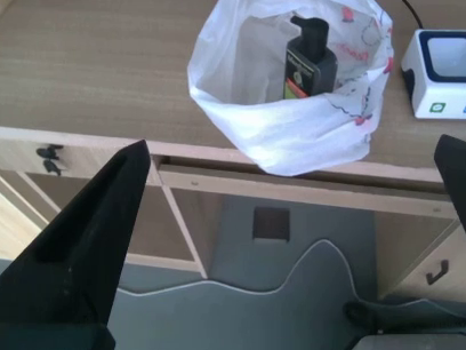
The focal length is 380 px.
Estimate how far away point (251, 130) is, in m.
0.411
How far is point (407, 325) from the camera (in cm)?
104.7
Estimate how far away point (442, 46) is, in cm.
51.2
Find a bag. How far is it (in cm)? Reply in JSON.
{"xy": [303, 135], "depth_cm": 42.9}
